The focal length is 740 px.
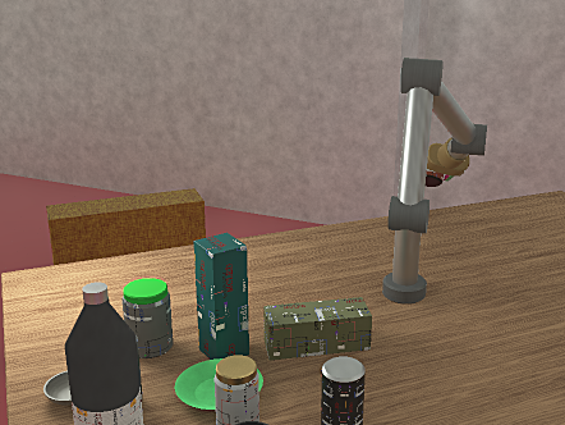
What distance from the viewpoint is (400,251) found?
1.52 meters

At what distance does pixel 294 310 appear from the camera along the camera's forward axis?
1.38m

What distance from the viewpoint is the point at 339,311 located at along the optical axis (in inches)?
53.88

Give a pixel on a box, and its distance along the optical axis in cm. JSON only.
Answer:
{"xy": [221, 296], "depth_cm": 129.5}

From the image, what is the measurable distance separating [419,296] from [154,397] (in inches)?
23.23

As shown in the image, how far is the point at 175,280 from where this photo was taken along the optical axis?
1.65m

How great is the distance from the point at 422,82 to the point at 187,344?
684 millimetres

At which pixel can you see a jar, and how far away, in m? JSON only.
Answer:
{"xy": [148, 315], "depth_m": 1.331}

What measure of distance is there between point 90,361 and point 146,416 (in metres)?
0.30

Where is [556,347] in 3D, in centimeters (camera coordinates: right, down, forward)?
(52.6, 26.0, 137.3)

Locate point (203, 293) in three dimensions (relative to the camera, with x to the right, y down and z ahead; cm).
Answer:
(-13.7, 14.3, 132.1)

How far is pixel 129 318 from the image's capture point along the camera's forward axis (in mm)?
1341

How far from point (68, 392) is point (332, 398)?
46.4 centimetres

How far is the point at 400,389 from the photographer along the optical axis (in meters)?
1.26

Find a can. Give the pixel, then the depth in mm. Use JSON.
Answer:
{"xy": [341, 400], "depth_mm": 1098}

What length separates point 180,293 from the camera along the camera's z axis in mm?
1599

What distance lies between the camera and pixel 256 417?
44.45 inches

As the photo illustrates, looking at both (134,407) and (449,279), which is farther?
(449,279)
